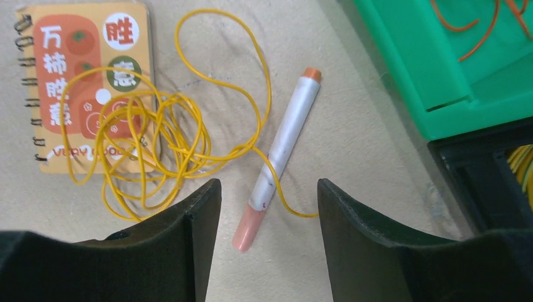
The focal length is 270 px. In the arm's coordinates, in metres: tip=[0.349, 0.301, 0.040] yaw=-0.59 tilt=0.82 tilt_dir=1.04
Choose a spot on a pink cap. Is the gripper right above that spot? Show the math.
Pink cap: at (252, 216)
Spot straight below the gripper: (271, 177)
Error right in the picture ≈ -0.012 m
Error up in the picture ≈ -0.025 m
Picture right, in the arm's axes = (cos(yaw), sin(yaw)) = (cos(-0.59), sin(-0.59)) = (0.831, -0.556)
Picture up, in the arm's axes = (-sin(yaw), cos(yaw)) = (0.556, 0.831)
Move = error right · picture right + error up · picture up = -0.012 · (0.831, -0.556) + (-0.025) · (0.556, 0.831) = (-0.024, -0.014) m
New position = tip + move = (0.349, 0.301) + (-0.024, -0.014) = (0.325, 0.287) m
Length of the move = √((-0.024)² + (-0.014)²) = 0.028 m
Lined up (within 0.02 m)? 0.028 ≥ 0.02, so no
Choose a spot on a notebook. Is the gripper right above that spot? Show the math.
Notebook: at (76, 37)
Spot straight below the gripper: (271, 177)
Error right in the picture ≈ -0.119 m
Error up in the picture ≈ 0.086 m
Picture right, in the arm's axes = (cos(yaw), sin(yaw)) = (cos(-0.59), sin(-0.59)) = (0.831, -0.556)
Picture up, in the arm's axes = (-sin(yaw), cos(yaw)) = (0.556, 0.831)
Move = error right · picture right + error up · picture up = -0.119 · (0.831, -0.556) + 0.086 · (0.556, 0.831) = (-0.051, 0.138) m
New position = tip + move = (0.349, 0.301) + (-0.051, 0.138) = (0.298, 0.439) m
Length of the move = √((-0.051)² + 0.138²) = 0.147 m
Lined up (within 0.02 m)? 0.147 ≥ 0.02, so no
